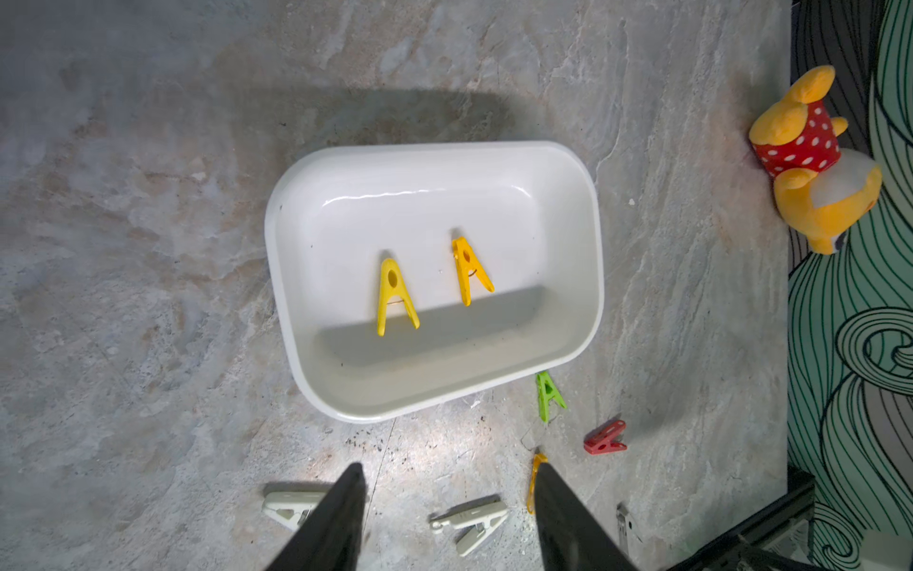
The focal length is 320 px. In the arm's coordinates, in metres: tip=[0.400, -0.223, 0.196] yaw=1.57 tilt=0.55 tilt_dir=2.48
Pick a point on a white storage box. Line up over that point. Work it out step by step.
White storage box: pixel (439, 161)
Going straight down, the gripper lands at: (373, 345)
Error right in the image ≈ 0.043 m
Error up in the image ≈ 0.132 m
Image right, in the arm's axes = (cos(yaw), sin(yaw)) = (cos(1.57), sin(1.57)) = (0.001, 1.000)
Image up, in the arm's axes = (-sin(yaw), cos(yaw)) = (-1.000, 0.001)
Move = error right × image right + error up × image up = 0.043 × (0.001, 1.000) + 0.132 × (-1.000, 0.001) = (-0.132, 0.043) m
New position = tip + move = (0.400, -0.223) + (-0.132, 0.043) = (0.268, -0.180) m
Length of the move = √((-0.132)² + 0.043²) = 0.139 m
Lined up before moving (within 0.02 m)? 0.139 ≥ 0.02, so no
